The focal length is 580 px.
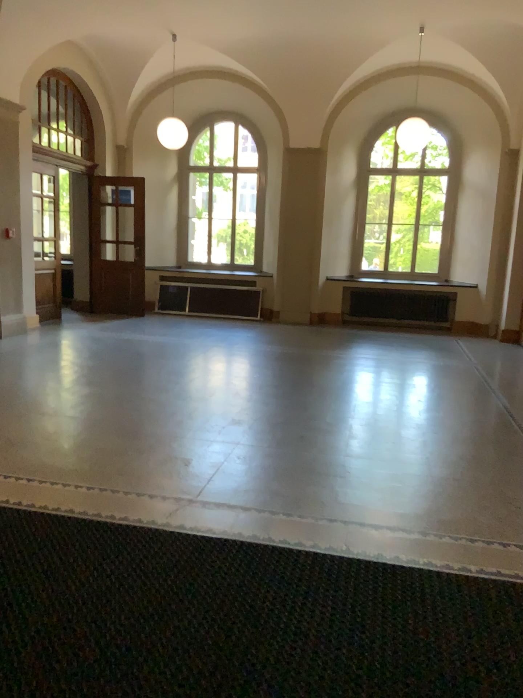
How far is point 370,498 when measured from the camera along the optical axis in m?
3.51

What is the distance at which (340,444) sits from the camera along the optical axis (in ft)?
14.5

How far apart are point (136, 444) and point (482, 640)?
268 cm

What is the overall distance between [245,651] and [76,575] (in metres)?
0.88

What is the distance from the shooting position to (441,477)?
3.88 m

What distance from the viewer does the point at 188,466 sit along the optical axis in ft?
12.8

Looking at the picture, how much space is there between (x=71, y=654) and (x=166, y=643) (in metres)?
0.34

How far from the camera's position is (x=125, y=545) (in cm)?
286

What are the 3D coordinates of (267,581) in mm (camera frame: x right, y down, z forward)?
(29, 1071, 2609)

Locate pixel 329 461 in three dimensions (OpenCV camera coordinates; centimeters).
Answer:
(49, 84, 410)

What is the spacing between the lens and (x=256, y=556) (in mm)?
2820

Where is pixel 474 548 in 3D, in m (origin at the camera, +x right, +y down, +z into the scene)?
(1.09, 1.06, 2.98)

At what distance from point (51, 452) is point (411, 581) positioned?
8.30 feet

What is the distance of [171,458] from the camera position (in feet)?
13.2

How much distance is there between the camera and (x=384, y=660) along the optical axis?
213 cm

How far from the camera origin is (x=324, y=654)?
7.03 feet
